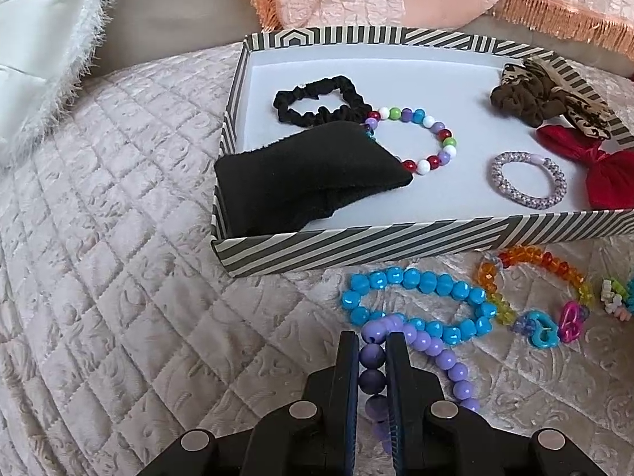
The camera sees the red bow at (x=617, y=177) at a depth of 22 centimetres.
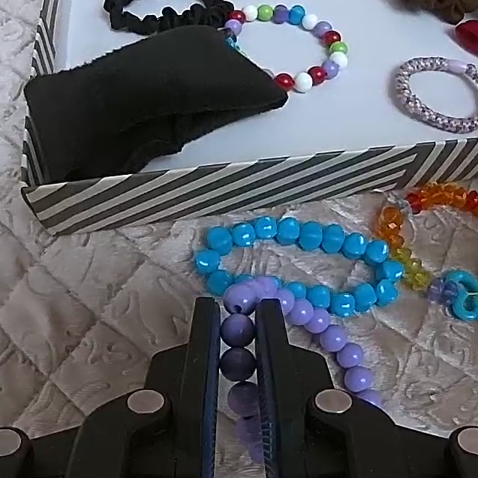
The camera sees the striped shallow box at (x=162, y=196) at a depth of 16 centimetres.
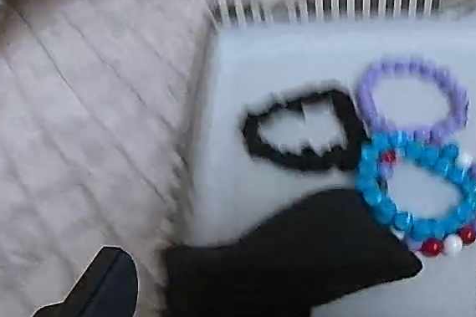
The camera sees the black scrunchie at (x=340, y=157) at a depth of 26 centimetres.
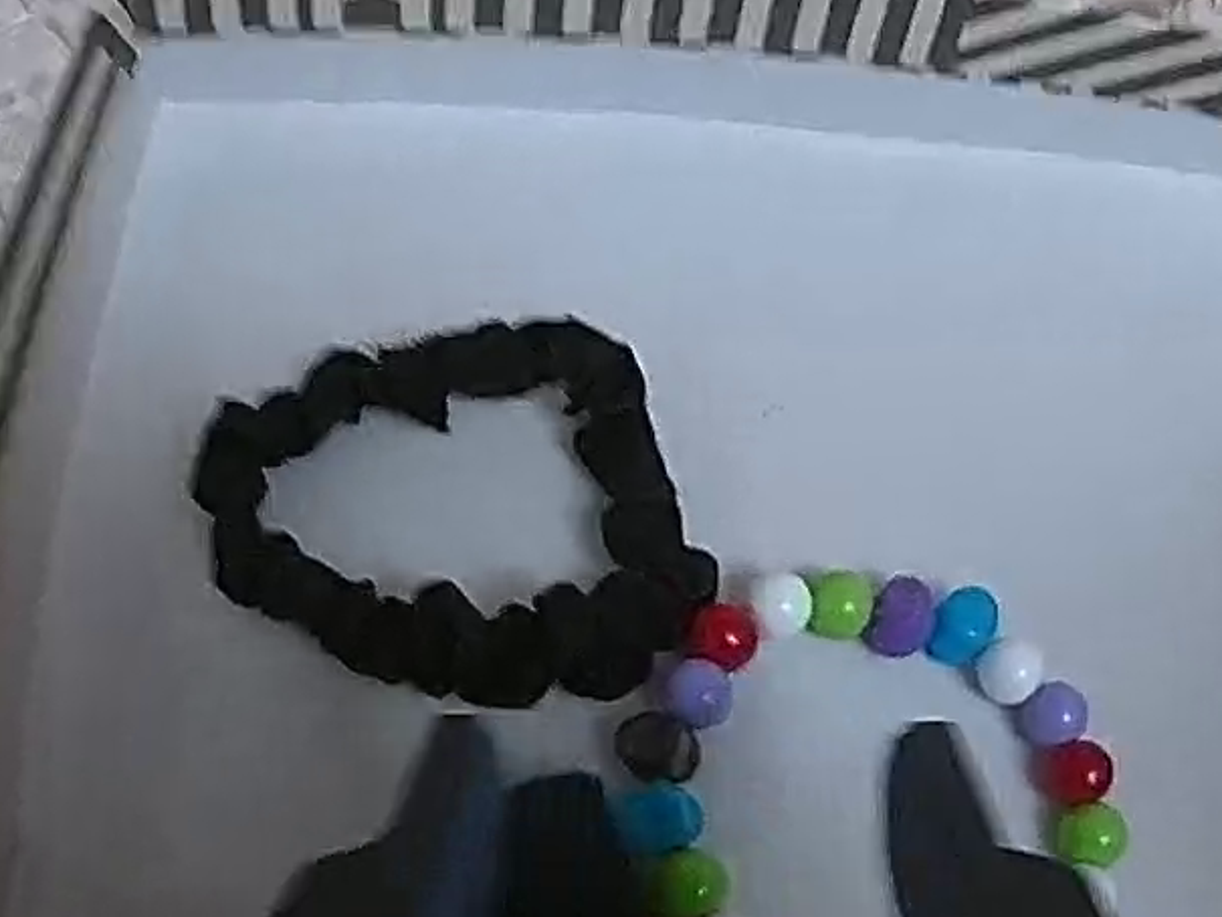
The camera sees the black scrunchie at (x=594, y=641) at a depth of 16 centimetres.
